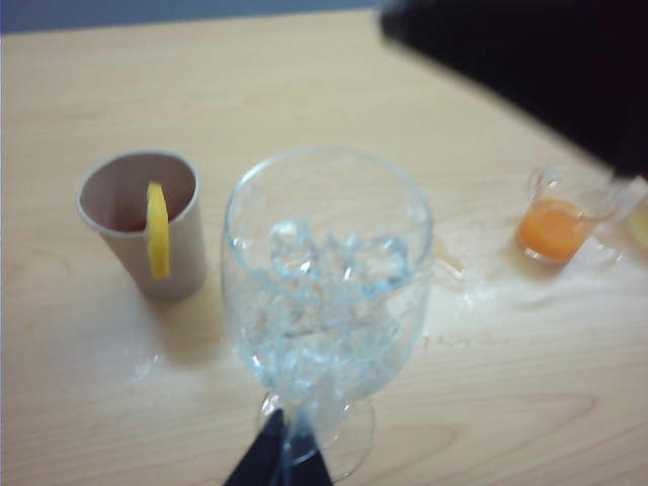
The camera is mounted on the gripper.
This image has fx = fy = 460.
Query: What distance separates the spot at (115, 318) from the camera? Give it in centimetres.
Result: Roughly 33.6 cm.
Query: nearer the camera? the spot at (5, 339) or the spot at (161, 25)
Result: The spot at (5, 339).
Query: How far away does the spot at (183, 256) sit from the point where this was shot? Give it in centimetres.
Result: Roughly 31.0 cm.
Query: Does the spot at (44, 15) sit beyond the 100 cm mark from the camera? Answer yes or no.
Result: No.
